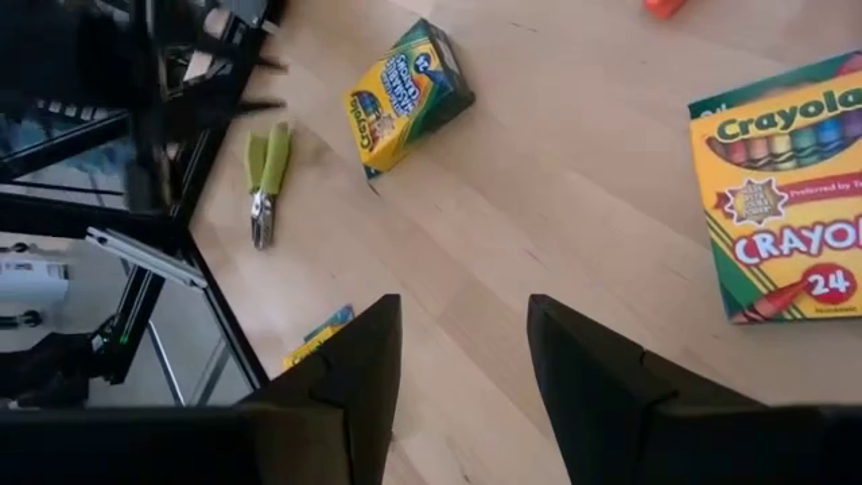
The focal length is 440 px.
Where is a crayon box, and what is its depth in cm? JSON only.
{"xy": [411, 93], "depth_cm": 33.0}
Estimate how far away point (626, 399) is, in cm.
6.4
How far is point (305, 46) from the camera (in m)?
0.475
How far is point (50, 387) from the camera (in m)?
0.610
